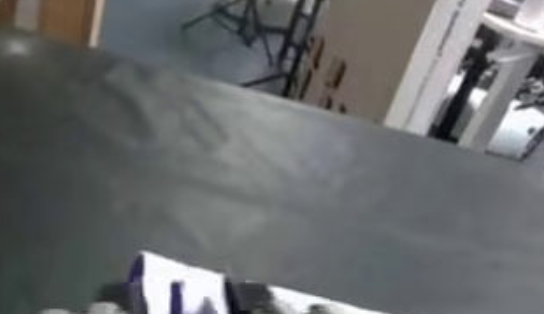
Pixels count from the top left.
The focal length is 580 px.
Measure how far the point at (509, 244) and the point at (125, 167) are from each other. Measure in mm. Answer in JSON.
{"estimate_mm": 309}
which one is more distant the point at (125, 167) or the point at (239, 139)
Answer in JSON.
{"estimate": "point at (239, 139)"}
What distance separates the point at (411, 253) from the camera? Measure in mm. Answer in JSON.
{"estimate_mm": 434}
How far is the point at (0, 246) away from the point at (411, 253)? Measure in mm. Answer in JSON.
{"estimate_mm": 282}
